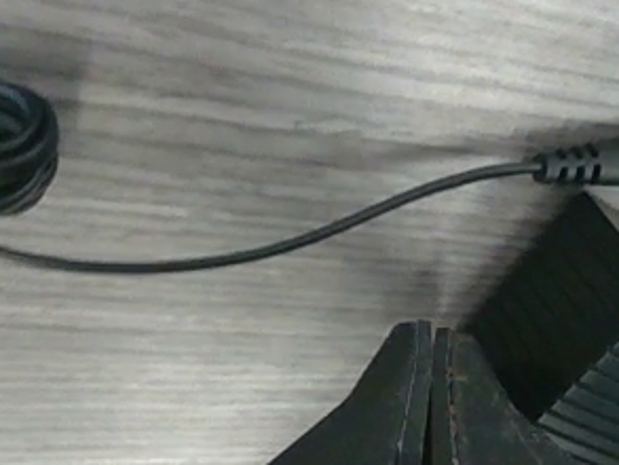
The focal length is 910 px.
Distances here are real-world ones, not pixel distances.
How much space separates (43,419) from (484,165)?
0.080 metres

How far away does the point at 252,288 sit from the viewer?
14.5 cm

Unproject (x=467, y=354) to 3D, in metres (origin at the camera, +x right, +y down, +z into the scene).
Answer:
(0.022, 0.017, 0.124)

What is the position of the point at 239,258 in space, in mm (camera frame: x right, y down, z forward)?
(-10, 4, 139)

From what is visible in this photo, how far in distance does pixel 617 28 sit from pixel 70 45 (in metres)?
0.077

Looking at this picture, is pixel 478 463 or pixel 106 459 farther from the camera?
pixel 106 459

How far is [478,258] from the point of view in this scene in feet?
0.499

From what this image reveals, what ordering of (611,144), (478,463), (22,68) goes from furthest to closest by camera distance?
(611,144) > (22,68) > (478,463)

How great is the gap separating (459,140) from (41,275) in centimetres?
6.4

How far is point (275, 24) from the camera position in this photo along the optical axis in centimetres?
12.2

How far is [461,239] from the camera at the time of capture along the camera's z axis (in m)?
0.149

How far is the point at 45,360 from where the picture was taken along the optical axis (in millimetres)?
144

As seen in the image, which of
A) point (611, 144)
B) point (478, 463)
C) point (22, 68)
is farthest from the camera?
point (611, 144)

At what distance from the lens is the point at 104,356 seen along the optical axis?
0.146m

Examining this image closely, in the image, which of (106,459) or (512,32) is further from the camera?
(106,459)

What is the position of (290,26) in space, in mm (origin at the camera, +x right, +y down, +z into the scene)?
(-2, -27, 123)

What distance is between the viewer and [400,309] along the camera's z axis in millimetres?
154

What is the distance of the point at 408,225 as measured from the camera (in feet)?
0.475

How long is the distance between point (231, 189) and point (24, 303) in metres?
0.034

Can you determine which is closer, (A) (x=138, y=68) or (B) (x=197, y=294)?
(A) (x=138, y=68)

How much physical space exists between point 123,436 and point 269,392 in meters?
0.025

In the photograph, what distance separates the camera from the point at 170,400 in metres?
0.154
